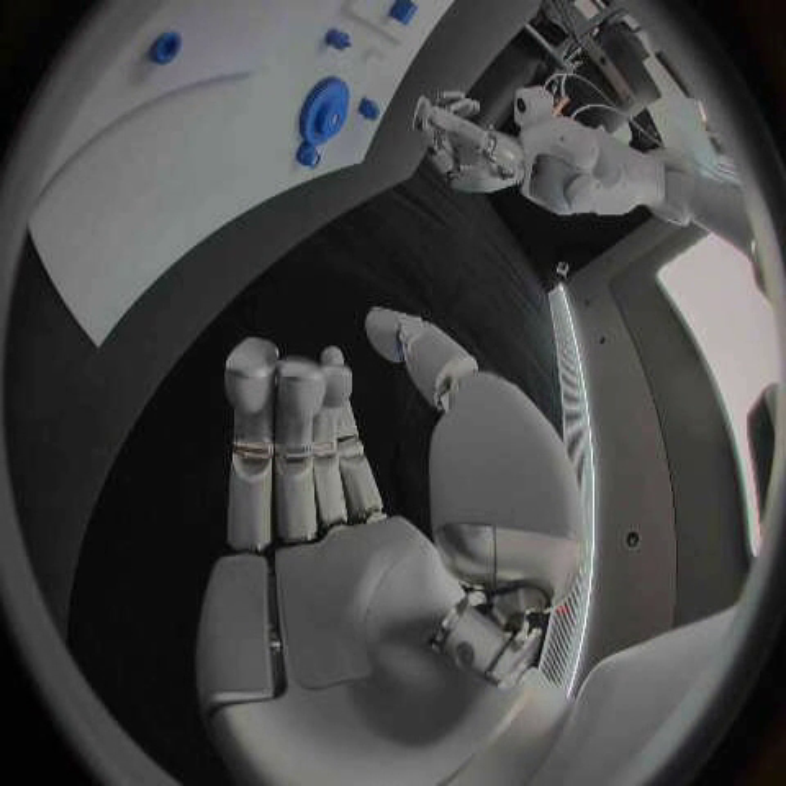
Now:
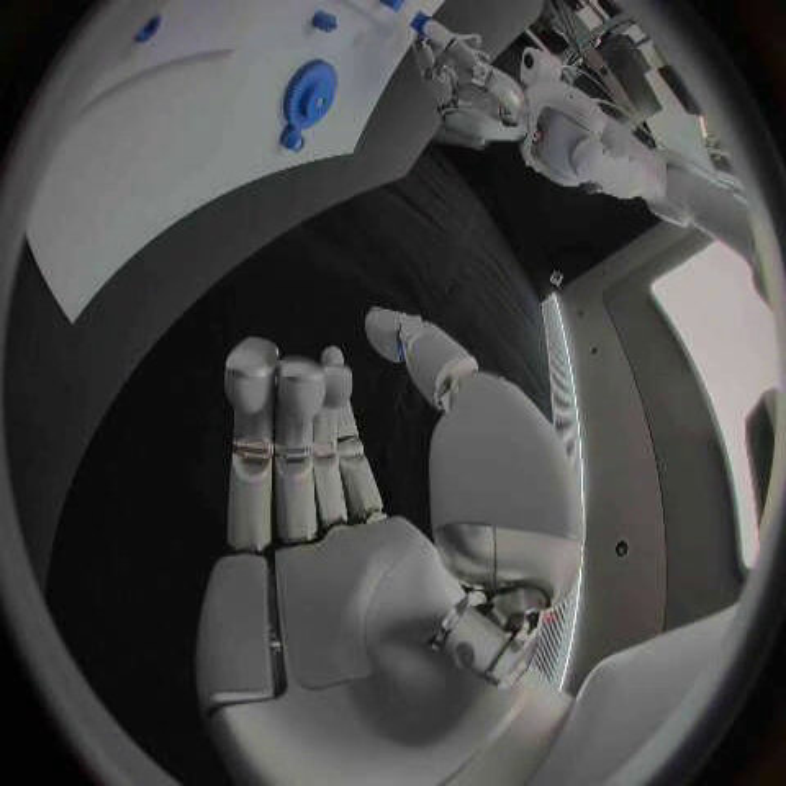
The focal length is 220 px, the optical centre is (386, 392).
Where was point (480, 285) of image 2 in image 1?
[487, 281]
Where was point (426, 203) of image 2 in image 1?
[431, 201]
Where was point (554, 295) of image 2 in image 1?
[560, 286]
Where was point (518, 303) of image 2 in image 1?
[525, 296]
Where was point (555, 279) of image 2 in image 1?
[561, 269]
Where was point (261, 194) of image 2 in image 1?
[279, 208]
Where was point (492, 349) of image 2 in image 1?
[501, 344]
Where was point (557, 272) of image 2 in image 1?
[563, 263]
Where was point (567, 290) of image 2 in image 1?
[573, 280]
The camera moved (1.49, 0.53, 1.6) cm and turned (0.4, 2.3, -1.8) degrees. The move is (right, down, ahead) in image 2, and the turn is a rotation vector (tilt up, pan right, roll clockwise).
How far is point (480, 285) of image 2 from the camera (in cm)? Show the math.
Match in image 1: (487, 281)
Lens distortion: too large to triangulate
Depth by eye ≈ 146.5 cm
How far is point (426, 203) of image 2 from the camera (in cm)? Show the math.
Match in image 1: (431, 201)
Lens distortion: too large to triangulate
Depth by eye ≈ 132.5 cm
